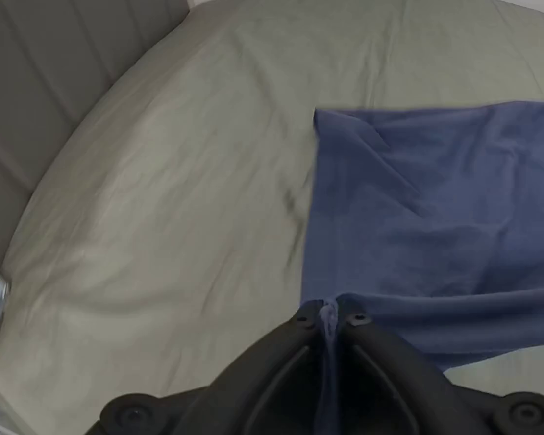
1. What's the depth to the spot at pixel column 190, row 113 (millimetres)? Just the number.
378
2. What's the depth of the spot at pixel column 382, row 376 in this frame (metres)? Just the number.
0.065
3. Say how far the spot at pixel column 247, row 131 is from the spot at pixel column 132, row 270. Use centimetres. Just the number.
20.5
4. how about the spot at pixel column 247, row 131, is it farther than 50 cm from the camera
No.
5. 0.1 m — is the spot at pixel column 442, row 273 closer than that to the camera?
No.
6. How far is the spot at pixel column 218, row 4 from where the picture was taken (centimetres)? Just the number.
72.1
